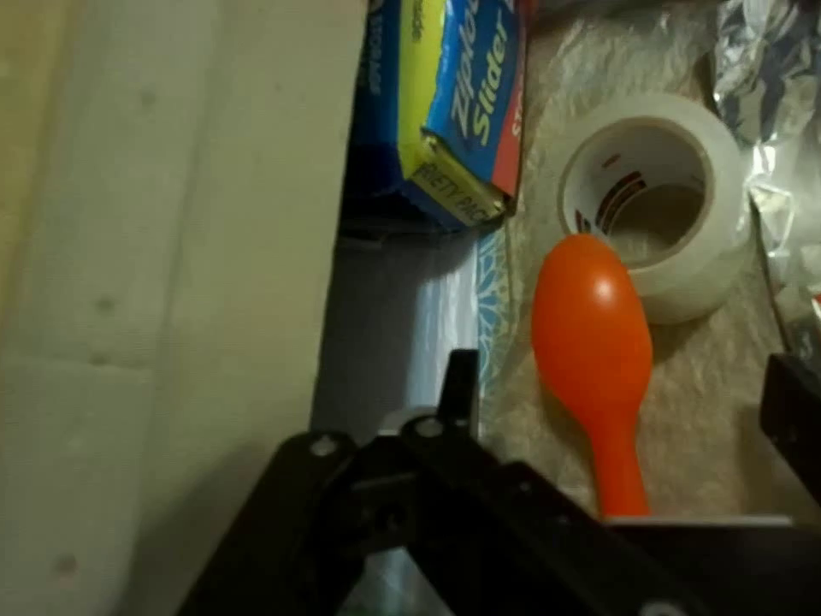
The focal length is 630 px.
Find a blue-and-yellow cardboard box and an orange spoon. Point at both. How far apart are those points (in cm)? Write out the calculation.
Blue-and-yellow cardboard box: pixel (434, 135), depth ≈ 18.0 cm
Orange spoon: pixel (590, 332), depth ≈ 16.3 cm
Difference in the image plane ≈ 7.0 cm
Depth difference = 18.0 − 16.3 = 1.7 cm
Distance = √(difference in the image plane² + depth difference²) = √(7.0² + 1.7²) = 7.2 cm
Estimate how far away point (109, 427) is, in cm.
7.7
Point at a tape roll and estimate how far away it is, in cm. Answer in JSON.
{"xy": [647, 193], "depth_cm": 21.7}
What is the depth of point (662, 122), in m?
0.171
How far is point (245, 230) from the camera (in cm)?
10.4
